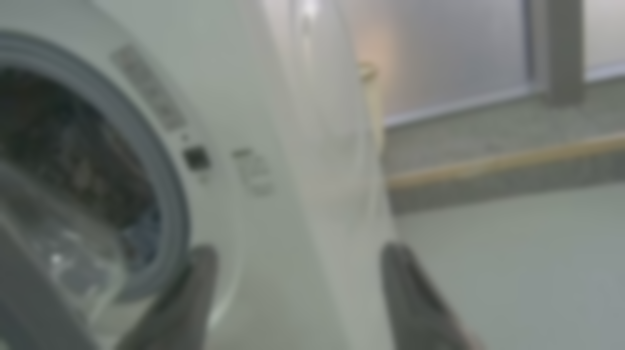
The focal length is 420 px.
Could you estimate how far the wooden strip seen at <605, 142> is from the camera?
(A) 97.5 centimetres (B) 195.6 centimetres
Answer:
A
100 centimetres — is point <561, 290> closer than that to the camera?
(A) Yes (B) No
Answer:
A
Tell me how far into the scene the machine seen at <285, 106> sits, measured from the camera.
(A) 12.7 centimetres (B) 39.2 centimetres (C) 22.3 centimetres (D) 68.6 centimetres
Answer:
B
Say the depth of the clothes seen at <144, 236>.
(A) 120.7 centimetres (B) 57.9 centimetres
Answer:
B
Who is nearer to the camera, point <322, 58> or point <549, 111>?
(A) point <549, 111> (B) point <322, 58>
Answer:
B
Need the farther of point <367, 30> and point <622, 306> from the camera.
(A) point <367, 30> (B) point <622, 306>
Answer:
A
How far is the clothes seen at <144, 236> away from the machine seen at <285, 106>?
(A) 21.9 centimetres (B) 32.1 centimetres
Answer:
B
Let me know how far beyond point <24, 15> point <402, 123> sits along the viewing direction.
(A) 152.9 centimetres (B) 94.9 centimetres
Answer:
B
